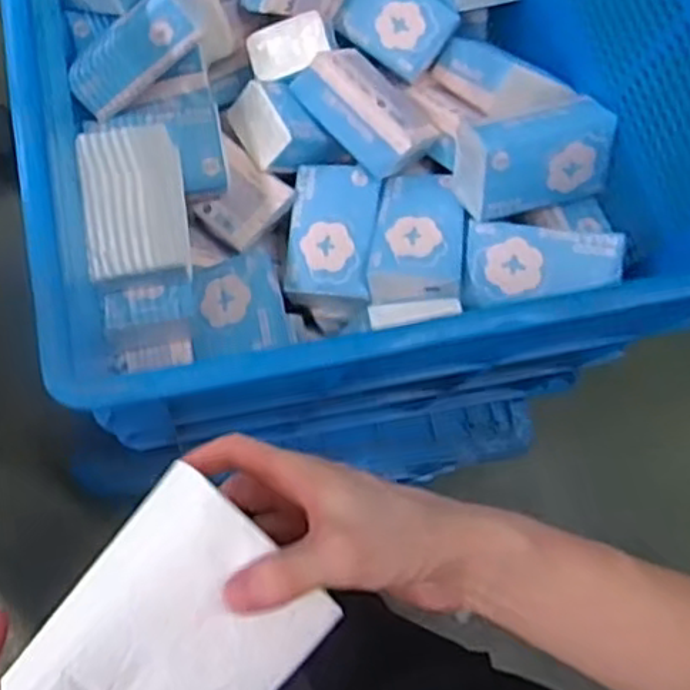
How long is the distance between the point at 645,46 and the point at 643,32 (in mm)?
13

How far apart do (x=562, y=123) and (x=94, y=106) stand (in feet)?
1.517

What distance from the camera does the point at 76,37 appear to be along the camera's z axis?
84.0 centimetres

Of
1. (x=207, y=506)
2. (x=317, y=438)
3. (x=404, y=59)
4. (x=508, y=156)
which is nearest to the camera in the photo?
(x=207, y=506)

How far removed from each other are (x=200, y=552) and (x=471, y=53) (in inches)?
29.10

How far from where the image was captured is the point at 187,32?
0.772 meters

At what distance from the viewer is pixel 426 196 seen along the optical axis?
0.904 metres

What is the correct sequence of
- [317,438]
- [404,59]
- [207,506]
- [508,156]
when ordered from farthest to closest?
[317,438]
[404,59]
[508,156]
[207,506]

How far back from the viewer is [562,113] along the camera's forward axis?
84.8 centimetres

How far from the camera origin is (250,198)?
0.889 metres

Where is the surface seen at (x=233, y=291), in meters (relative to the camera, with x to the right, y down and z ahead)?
(-0.114, -0.056, 0.832)

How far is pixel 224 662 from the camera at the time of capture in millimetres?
408

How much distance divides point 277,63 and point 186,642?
672 millimetres

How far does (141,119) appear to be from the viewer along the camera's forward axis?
827 millimetres

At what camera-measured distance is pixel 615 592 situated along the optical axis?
1.435 feet

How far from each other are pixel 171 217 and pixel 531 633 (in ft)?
1.518

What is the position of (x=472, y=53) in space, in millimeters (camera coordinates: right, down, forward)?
(142, -337, 963)

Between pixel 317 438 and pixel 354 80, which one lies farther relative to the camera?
pixel 317 438

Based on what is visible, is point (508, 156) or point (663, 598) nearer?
point (663, 598)

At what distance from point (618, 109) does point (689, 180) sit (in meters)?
0.109

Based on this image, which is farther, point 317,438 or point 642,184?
point 317,438

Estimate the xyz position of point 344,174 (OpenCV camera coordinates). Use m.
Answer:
(-0.004, -0.187, 0.902)

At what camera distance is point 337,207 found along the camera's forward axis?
0.900 meters
